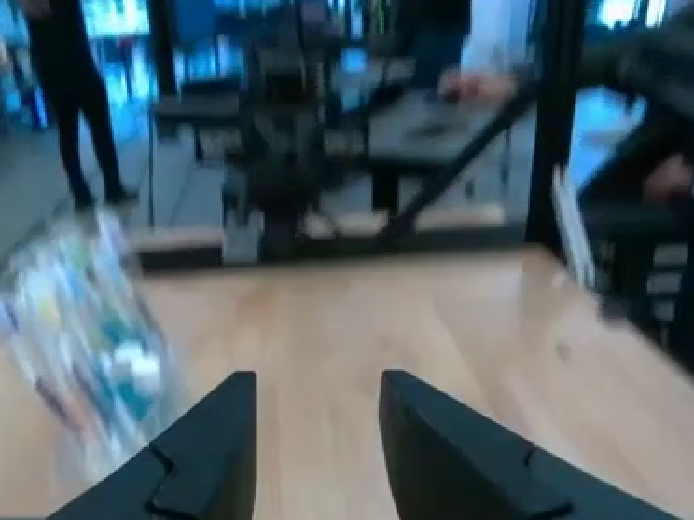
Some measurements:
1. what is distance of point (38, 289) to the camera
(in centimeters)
42.1
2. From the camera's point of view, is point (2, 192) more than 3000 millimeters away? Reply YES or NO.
YES
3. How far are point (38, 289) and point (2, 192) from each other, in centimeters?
463.1
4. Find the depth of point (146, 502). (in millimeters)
58
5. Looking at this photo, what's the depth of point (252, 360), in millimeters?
611
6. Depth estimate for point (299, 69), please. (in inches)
24.9
